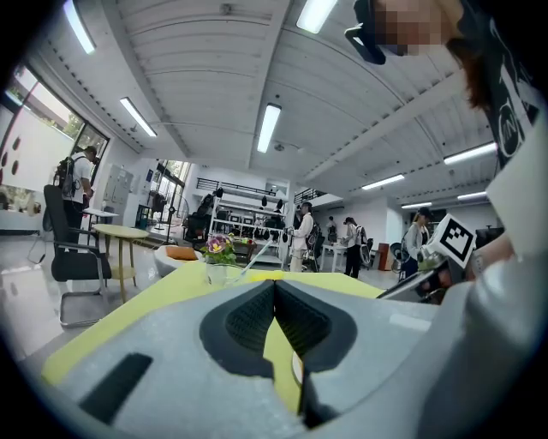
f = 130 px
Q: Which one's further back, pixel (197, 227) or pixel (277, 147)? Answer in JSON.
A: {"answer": "pixel (197, 227)"}
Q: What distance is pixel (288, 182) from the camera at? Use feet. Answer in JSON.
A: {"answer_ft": 13.6}
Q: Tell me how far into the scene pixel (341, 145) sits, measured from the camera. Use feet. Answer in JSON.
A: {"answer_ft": 7.7}
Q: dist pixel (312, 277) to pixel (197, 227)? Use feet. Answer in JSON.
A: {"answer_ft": 11.1}
